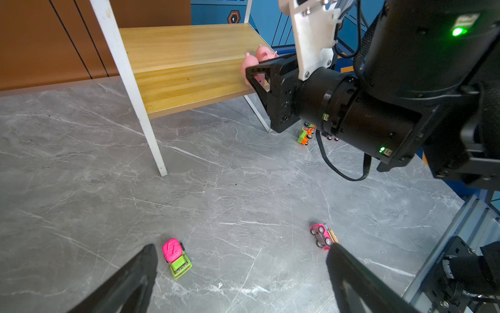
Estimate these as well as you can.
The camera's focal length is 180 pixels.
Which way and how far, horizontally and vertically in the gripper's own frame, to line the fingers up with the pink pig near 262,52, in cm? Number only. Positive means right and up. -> [4.0, 9.8]
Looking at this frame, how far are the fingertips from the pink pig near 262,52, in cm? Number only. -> 32.1
